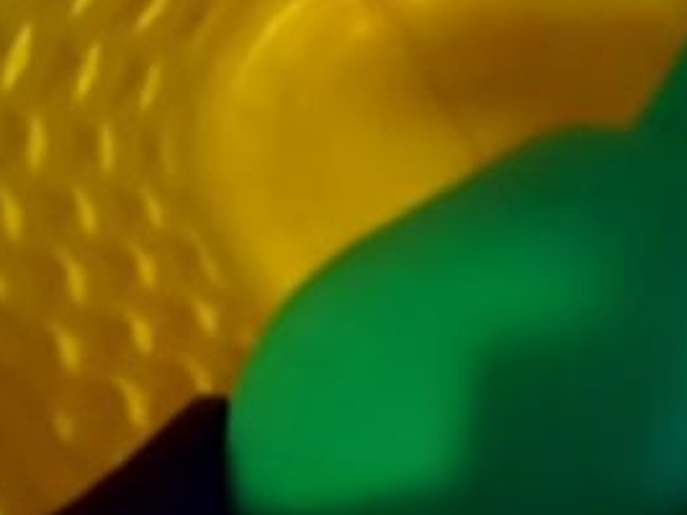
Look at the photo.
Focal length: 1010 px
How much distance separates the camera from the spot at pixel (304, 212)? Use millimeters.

That's 253 mm.

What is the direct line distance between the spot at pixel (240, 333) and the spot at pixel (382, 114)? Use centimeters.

I'd say 6.4 cm.

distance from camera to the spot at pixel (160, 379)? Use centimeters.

21.4 cm.

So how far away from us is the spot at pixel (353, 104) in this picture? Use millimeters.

It's roughly 251 mm from the lens.

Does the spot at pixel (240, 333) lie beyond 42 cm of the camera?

no

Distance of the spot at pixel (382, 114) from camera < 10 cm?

no

